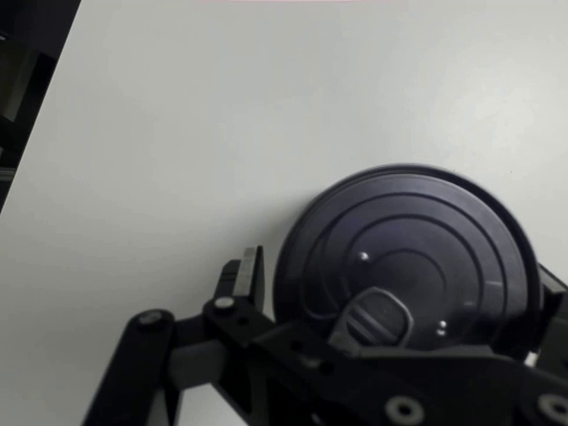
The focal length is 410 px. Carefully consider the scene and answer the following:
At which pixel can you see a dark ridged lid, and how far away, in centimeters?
(406, 255), 13.4 centimeters

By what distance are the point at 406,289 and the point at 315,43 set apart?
0.799 ft

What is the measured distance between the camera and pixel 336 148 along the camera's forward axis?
12.56 inches

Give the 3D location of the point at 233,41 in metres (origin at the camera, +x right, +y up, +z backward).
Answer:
(-0.040, 0.136, -0.323)

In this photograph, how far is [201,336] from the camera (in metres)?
0.11

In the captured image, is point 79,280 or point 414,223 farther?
point 79,280

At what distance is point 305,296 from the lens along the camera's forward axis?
0.460ft

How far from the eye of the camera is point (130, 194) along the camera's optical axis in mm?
337

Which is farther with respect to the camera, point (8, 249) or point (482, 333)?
point (8, 249)

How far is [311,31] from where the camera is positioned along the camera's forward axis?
12.47 inches

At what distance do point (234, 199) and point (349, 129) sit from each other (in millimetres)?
108

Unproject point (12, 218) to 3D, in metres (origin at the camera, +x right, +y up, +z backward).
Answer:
(-0.227, -0.005, -0.346)

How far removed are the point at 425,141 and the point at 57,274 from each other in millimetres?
320

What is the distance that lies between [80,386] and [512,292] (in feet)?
1.16

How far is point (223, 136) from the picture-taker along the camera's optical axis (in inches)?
12.88

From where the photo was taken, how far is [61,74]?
0.34 m

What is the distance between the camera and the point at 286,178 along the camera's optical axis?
324 mm

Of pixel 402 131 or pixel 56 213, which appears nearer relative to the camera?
pixel 402 131
